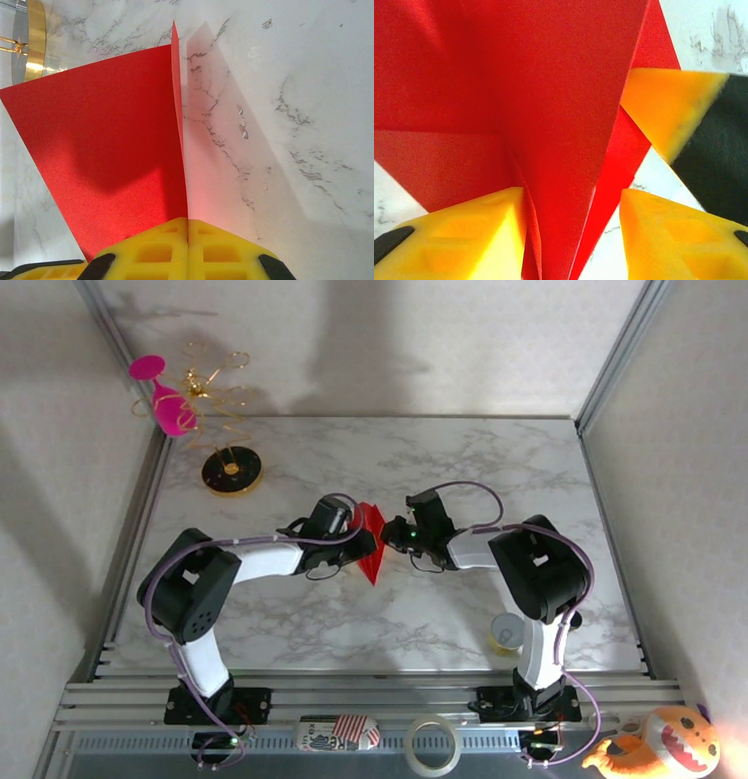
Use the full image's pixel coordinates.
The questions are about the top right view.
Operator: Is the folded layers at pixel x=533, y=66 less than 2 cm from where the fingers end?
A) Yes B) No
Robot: B)
